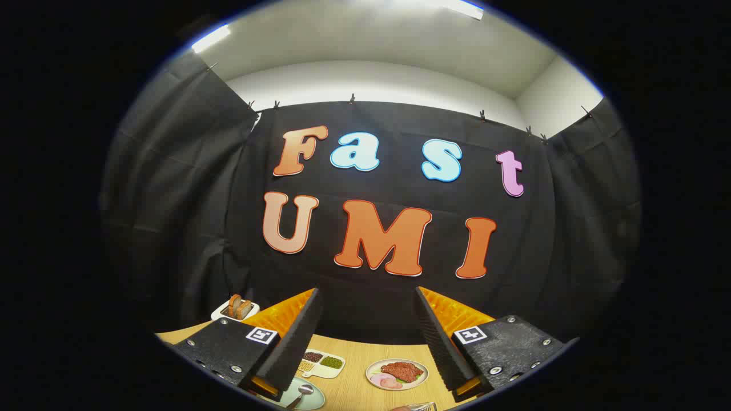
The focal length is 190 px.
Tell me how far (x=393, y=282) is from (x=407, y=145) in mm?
691

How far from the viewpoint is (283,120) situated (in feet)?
3.02

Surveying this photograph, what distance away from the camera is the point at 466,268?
0.67m

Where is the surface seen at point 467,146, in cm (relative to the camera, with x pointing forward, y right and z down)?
(76.5, 47.1, -36.8)

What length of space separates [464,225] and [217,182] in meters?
1.25

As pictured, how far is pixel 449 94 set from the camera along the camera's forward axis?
98.9cm

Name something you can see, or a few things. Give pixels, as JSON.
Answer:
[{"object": "plate", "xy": [311, 397]}, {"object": "table", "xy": [354, 388]}]

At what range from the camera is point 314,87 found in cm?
105.3

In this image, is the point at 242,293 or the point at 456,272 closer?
the point at 456,272

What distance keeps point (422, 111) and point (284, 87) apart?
1161 millimetres

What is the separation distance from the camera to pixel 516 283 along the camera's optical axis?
614 mm

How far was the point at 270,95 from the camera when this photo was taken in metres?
1.06

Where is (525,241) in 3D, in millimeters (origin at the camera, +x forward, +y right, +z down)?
(645, 735, 154)

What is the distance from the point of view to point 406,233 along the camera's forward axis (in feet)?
2.39

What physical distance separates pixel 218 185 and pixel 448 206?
1156 millimetres

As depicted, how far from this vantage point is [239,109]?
791 millimetres

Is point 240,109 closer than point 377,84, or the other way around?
point 240,109

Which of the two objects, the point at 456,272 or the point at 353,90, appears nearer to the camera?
the point at 456,272
